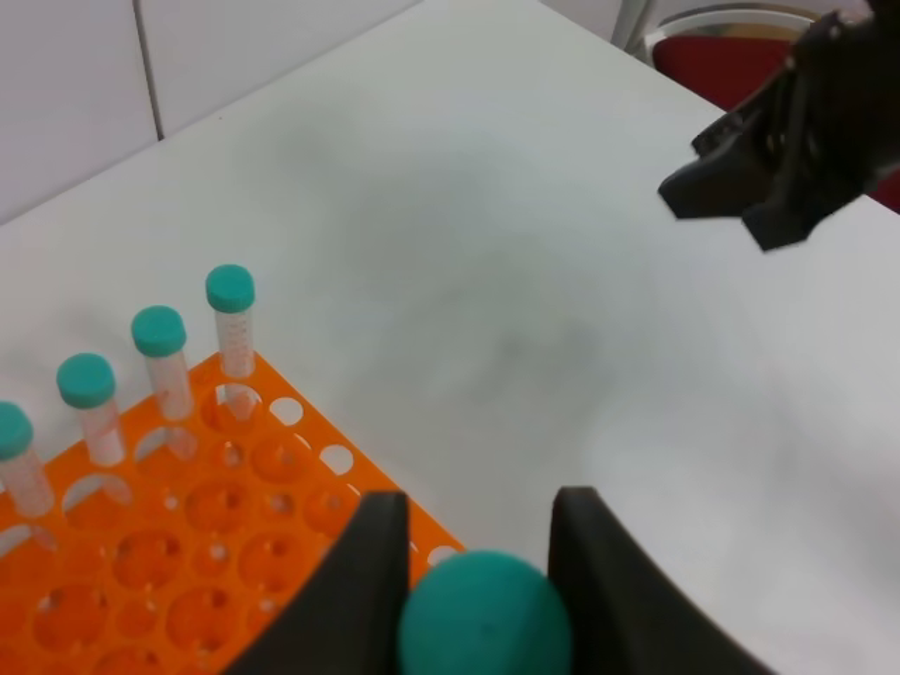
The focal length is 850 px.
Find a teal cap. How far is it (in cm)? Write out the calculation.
Position in the image: (17, 432)
Edges: (16, 407), (16, 456)
Span in the image = 456 − 407 = 49 px
Real span ≈ 1.8 cm
Distance = focal length × real span / span in the image = 850 × 1.8 / 49 = 31.2 cm
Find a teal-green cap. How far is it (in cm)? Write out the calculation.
Position in the image: (229, 291)
Edges: (206, 288), (253, 288)
Span in the image = 253 − 206 = 47 px
Real span ≈ 1.9 cm
Distance = focal length × real span / span in the image = 850 × 1.9 / 47 = 34.4 cm
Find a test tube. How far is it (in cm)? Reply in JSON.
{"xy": [86, 380], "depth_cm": 33.1}
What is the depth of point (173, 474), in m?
0.388
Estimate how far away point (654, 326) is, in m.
0.526
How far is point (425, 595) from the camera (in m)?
0.104
